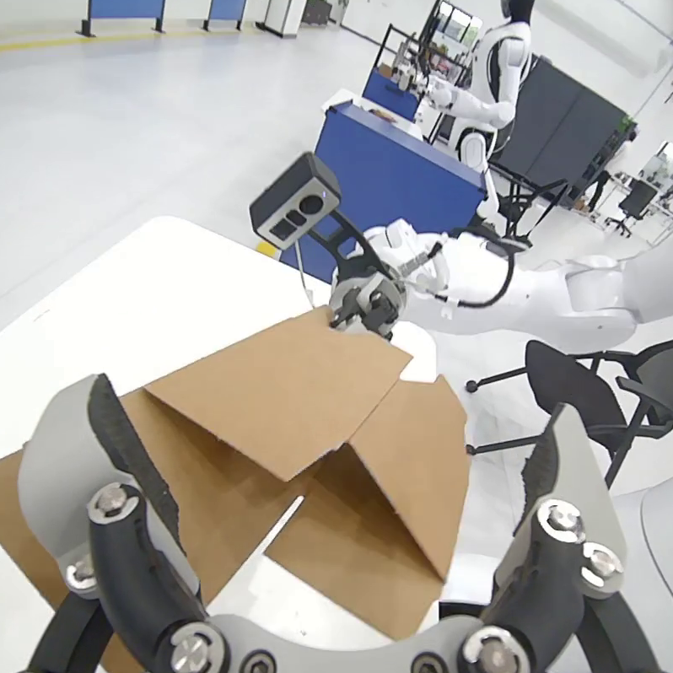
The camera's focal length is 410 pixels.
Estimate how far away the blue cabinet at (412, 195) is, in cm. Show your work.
Real size ≈ 61.3 cm
Opposite edges: (317, 145), (467, 224)
Size in the image = √((467 - 317)² + (224 - 145)²) = 170 px
Distance = focal length · real size / size in the image = 410 · 61.3 / 170 = 147.8 cm
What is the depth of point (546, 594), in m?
0.066
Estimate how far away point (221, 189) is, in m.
2.410
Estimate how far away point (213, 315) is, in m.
0.627
